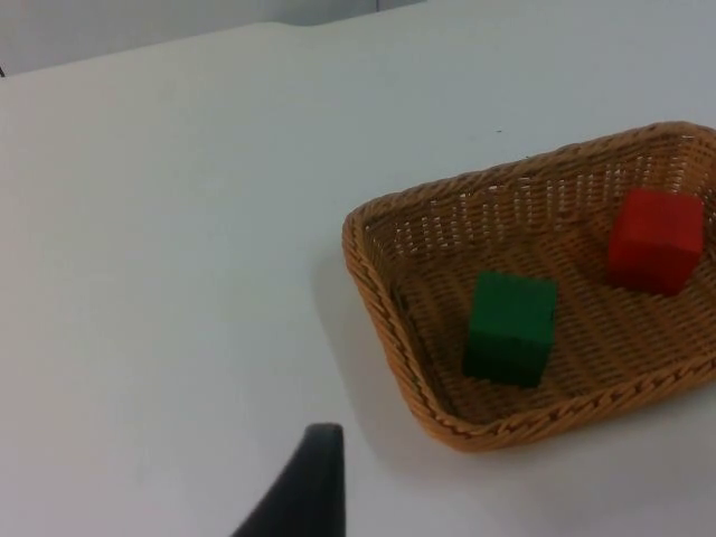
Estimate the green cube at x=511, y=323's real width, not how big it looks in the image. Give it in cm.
about 5cm
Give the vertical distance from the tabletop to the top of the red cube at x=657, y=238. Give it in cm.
about 6cm
